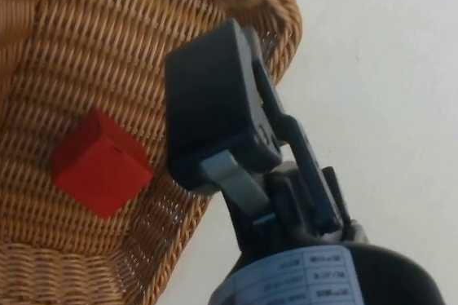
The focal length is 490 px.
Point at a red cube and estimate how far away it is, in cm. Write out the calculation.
Location: (101, 164)
Endpoints: (68, 134), (132, 198)
Size in the image = sqrt((132 - 68)^2 + (198 - 134)^2) = 91 px
Physical size: about 6.8 cm
Depth = focal length * physical size / size in the image = 490 * 6.8 / 91 = 36.6 cm
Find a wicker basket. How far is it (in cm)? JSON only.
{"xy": [46, 284], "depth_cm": 40.7}
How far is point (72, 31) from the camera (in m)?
0.342
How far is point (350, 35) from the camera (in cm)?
41.4
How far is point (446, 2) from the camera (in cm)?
42.4
